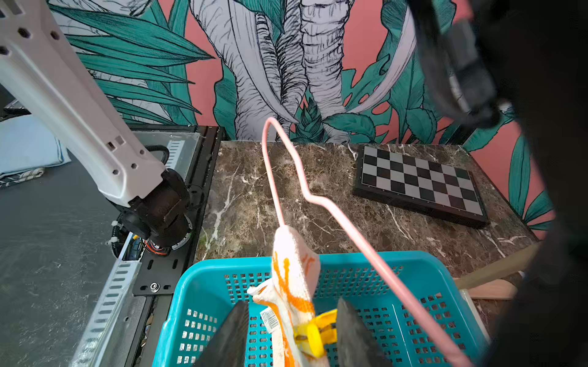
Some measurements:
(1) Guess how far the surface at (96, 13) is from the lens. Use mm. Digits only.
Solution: 381
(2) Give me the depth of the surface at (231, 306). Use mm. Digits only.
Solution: 315
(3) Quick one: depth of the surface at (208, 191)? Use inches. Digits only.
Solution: 17.8
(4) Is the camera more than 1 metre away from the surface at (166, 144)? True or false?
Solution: False
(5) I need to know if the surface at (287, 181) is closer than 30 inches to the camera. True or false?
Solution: True
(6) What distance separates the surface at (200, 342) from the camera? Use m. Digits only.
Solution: 0.249
